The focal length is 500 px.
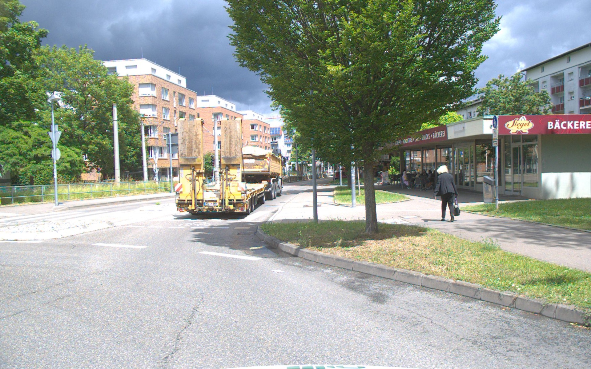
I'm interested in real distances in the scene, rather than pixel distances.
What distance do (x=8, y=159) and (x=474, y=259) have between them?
4356 centimetres

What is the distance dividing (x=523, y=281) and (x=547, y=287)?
0.38 m

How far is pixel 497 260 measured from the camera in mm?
7819

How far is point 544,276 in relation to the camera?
6.63 m

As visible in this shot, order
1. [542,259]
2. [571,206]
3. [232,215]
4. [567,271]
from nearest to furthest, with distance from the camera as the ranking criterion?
[567,271] → [542,259] → [571,206] → [232,215]

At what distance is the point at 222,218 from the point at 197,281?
1084 cm

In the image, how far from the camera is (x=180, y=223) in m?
17.3

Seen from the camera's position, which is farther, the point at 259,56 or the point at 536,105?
the point at 536,105

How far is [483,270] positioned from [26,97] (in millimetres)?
25195

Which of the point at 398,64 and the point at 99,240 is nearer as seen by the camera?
the point at 398,64

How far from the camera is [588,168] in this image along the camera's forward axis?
2106cm

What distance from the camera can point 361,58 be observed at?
325 inches

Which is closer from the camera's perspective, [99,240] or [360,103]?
[360,103]

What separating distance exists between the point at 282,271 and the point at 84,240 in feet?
21.4

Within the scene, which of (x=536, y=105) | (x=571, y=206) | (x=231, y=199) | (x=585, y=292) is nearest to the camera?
(x=585, y=292)

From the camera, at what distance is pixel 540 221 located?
12.7 meters

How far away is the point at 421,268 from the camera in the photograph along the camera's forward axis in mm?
7515

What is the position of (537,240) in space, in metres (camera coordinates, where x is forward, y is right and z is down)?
(9.83, 4.70, 1.12)

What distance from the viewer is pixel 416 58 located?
10017 mm

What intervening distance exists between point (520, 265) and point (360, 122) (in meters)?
3.85

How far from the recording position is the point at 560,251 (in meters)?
8.70

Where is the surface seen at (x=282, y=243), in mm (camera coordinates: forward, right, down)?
(10843, -384, 1283)

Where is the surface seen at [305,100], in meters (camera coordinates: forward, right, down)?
(10.51, 0.11, -1.63)
